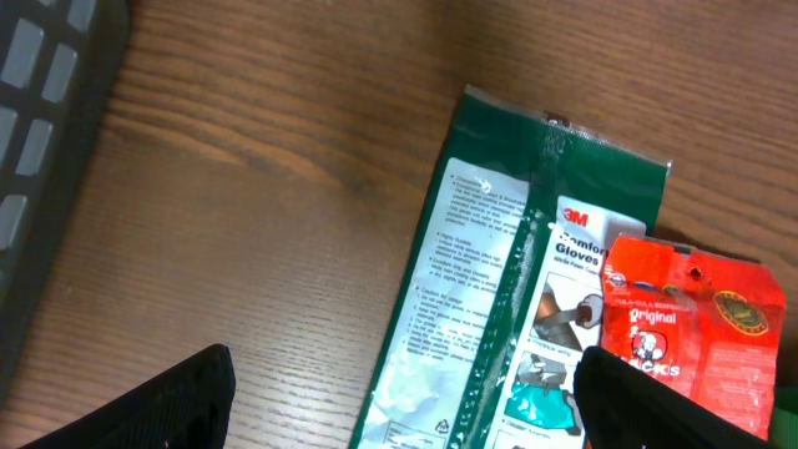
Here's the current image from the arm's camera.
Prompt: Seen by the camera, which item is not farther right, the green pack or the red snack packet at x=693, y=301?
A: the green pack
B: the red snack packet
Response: A

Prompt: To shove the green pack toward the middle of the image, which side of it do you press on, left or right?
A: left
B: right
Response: B

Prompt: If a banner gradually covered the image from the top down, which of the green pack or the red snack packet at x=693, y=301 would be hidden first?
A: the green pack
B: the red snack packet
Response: A

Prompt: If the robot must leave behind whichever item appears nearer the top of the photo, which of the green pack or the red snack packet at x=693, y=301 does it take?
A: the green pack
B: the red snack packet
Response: B

